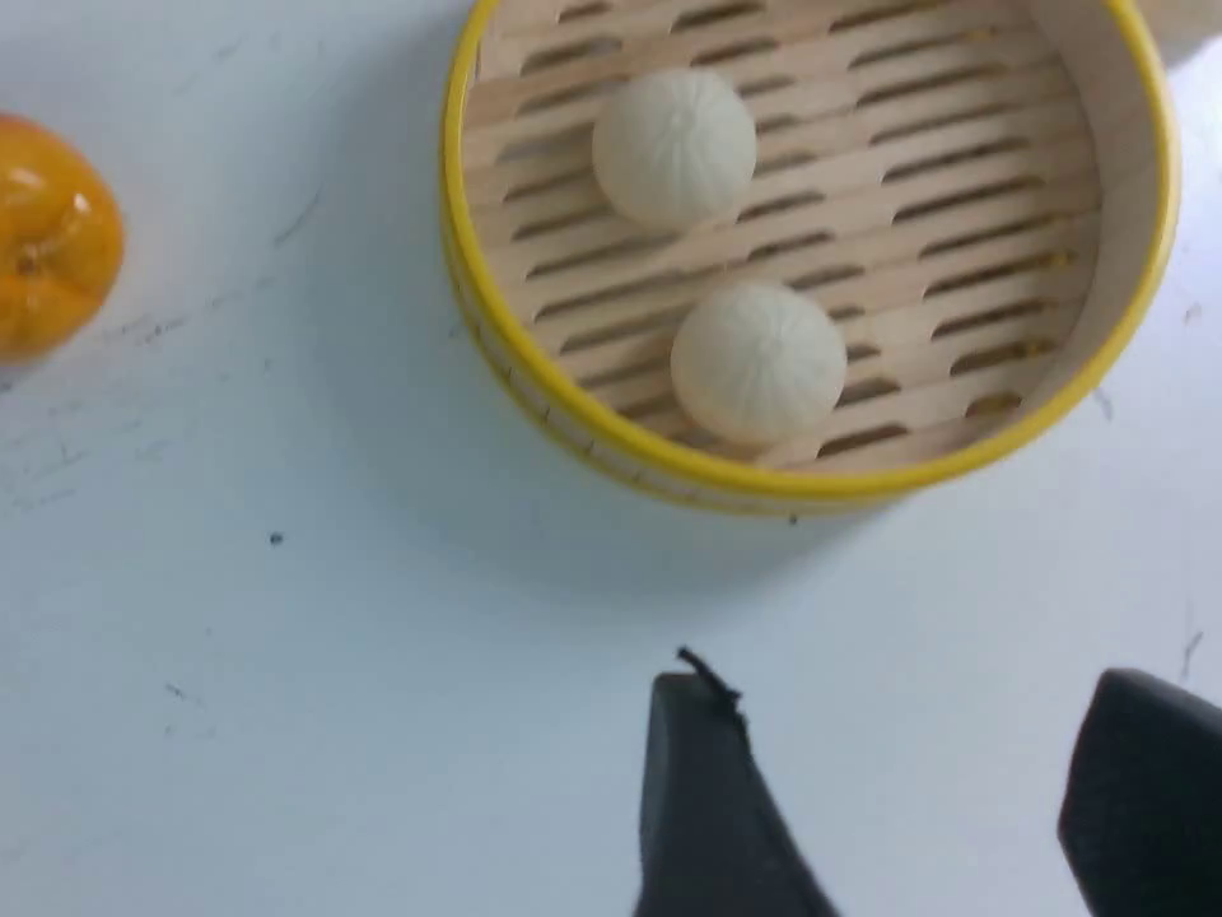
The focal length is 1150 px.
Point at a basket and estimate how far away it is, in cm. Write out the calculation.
Position in the image: (960, 208)
Edge pixels: (446, 256), (1167, 256)
Size in the image = 1167 − 446 = 721 px
Actual size ≈ 21.0 cm
Depth = focal length × actual size ÷ size in the image = 1150 × 21.0 ÷ 721 = 33.5 cm
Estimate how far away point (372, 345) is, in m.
0.405
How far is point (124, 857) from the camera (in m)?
0.380
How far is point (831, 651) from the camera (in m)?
0.389
